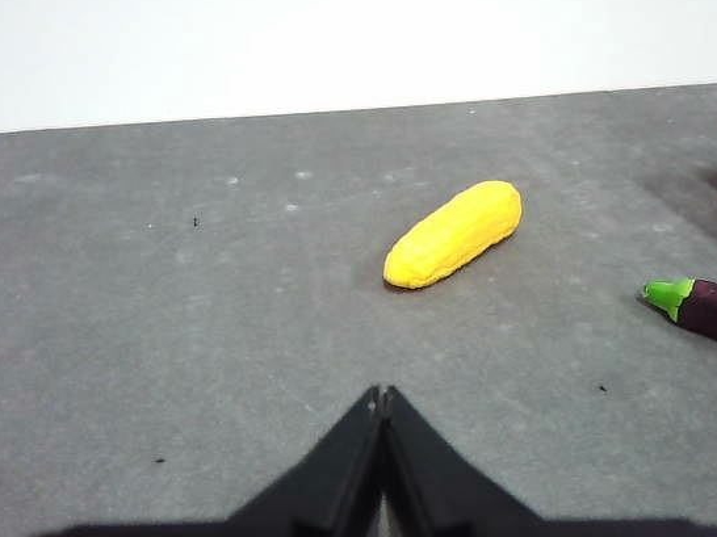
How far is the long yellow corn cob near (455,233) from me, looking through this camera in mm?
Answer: 382 mm
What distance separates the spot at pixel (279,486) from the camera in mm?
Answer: 87 mm
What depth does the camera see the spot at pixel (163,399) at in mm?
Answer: 304 mm
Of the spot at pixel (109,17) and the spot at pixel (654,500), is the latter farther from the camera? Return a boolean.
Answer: false
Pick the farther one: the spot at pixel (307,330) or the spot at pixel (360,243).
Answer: the spot at pixel (360,243)
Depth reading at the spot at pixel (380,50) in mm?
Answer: 697 mm
